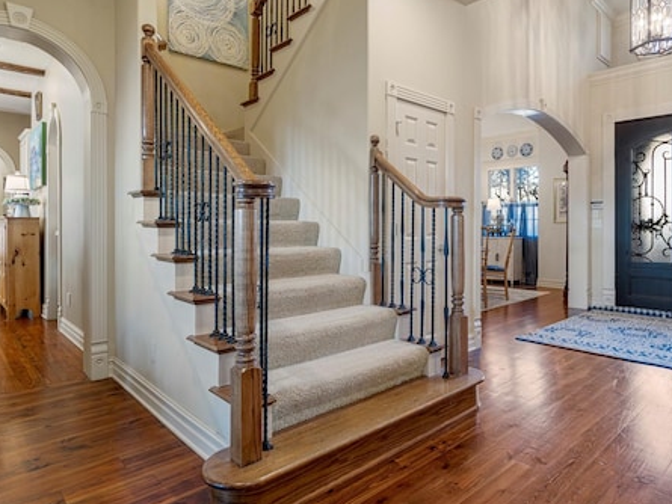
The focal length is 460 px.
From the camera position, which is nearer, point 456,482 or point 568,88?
point 456,482

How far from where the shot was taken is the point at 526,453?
2254mm

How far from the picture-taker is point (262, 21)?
448 centimetres

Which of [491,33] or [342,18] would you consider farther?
[491,33]

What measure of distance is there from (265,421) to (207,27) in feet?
13.3

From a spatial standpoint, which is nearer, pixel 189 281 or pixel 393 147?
pixel 189 281

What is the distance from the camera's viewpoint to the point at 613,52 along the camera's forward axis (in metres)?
6.48

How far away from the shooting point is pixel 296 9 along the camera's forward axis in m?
4.13

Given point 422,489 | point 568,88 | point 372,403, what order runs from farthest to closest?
point 568,88, point 372,403, point 422,489

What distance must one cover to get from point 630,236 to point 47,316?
7.34m

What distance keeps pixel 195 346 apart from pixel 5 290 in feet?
15.6

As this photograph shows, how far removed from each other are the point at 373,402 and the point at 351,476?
451mm

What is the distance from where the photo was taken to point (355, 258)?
333cm

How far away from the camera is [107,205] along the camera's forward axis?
3.52m

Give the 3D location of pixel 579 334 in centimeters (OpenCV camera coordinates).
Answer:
(253, 85, 456)

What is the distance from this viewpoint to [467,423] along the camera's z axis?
2.61 meters

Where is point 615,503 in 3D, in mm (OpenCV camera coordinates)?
(1148, 1027, 1821)

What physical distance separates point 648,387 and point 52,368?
4449mm

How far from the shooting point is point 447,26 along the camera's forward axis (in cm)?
369

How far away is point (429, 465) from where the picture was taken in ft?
7.17

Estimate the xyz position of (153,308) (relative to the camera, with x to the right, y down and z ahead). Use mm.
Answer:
(-1087, 334, 2898)

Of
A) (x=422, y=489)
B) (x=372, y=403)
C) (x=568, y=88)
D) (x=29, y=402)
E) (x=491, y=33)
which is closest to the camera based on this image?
(x=422, y=489)

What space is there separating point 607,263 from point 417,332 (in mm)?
3957
